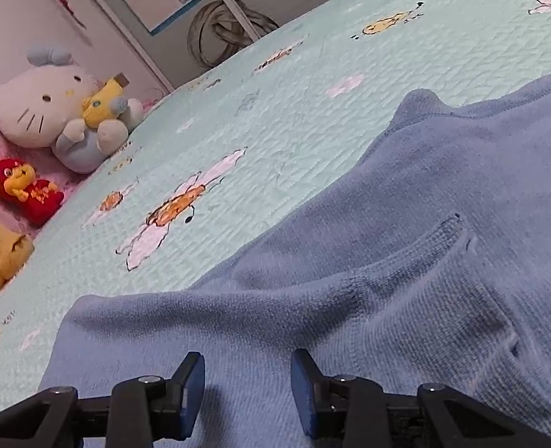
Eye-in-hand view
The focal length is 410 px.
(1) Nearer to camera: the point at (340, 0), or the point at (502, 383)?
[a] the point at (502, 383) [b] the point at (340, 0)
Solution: a
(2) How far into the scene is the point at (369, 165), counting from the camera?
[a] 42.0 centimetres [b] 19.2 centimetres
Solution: b
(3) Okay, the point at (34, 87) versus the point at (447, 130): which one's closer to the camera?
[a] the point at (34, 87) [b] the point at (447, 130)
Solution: b
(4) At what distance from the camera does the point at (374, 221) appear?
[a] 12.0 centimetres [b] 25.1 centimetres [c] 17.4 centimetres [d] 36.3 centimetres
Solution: c
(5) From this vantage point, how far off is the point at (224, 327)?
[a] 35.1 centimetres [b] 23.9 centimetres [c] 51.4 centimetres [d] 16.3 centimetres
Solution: d
